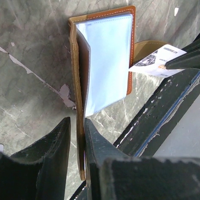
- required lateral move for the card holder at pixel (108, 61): right
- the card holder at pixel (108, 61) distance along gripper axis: 6.6 cm
